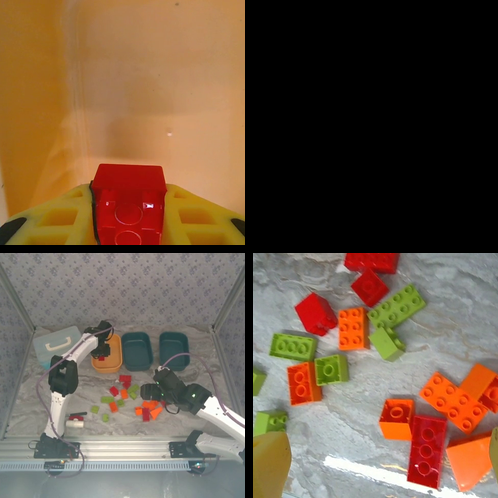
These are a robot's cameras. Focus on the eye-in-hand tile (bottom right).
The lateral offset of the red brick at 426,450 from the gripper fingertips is 38 millimetres right.
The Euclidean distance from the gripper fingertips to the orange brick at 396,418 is 175 millimetres.
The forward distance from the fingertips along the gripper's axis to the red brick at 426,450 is 114 millimetres.
